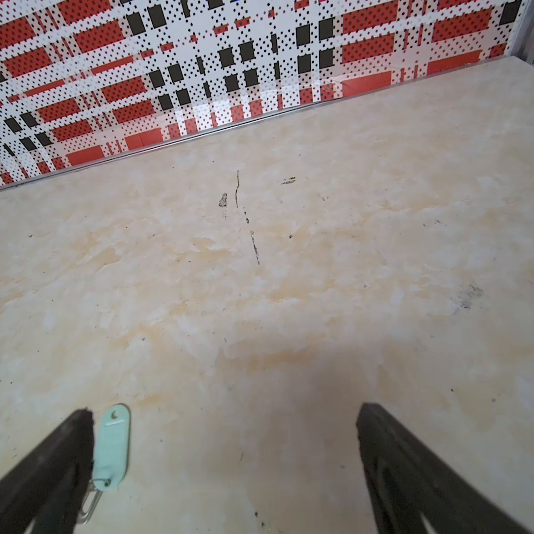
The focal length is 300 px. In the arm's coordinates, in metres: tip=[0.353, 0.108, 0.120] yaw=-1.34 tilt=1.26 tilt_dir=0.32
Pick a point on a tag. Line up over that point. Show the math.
Tag: at (111, 447)
Where the gripper would land: (274, 494)
Offset right in the picture ≈ -0.107 m
Offset up in the picture ≈ 0.029 m
Picture right, in the arm's axes = (cos(yaw), sin(yaw)) = (cos(-1.34), sin(-1.34)) = (0.229, -0.973)
Picture up, in the arm's axes = (-sin(yaw), cos(yaw)) = (0.973, 0.229)
Move = offset right × picture right + offset up × picture up = -0.107 × (0.229, -0.973) + 0.029 × (0.973, 0.229) = (0.004, 0.111) m
Target = tip + move = (0.353, 0.108) + (0.004, 0.111) = (0.357, 0.219) m
Distance to move = √(0.004² + 0.111²) = 0.111 m
Lined up before moving (within 0.02 m)? 0.111 ≥ 0.02, so no
